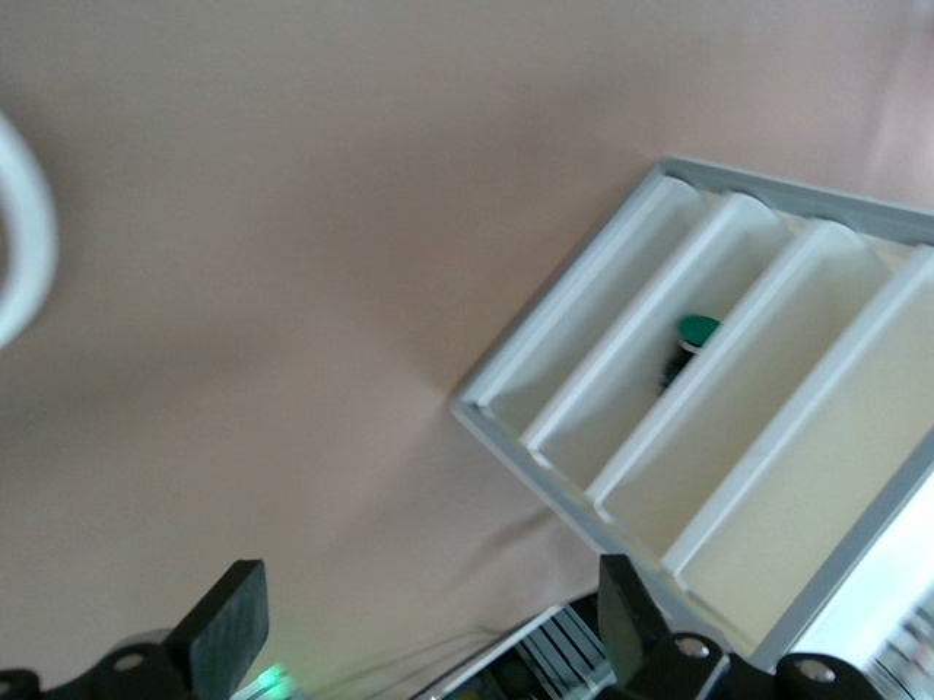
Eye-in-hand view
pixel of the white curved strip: (22, 235)
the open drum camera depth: open drum not found
